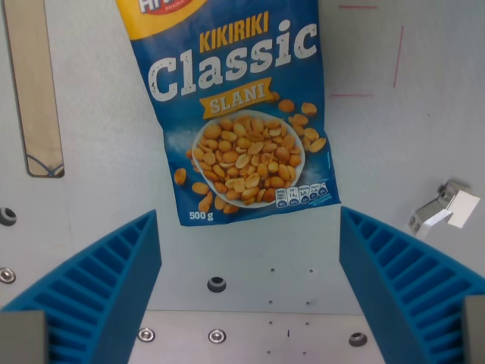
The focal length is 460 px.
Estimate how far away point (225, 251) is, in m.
0.50
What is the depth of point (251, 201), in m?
0.44
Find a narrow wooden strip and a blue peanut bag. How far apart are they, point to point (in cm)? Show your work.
Narrow wooden strip: pixel (34, 83), depth: about 41.9 cm
Blue peanut bag: pixel (239, 114), depth: about 38.3 cm
Offset across the image: about 18.9 cm
Depth offset = 41.9 - 38.3 = 3.6 cm
Straight-line distance = sqrt(offset across the image^2 + depth offset^2) = sqrt(18.9^2 + 3.6^2) = 19.2 cm
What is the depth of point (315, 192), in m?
0.44
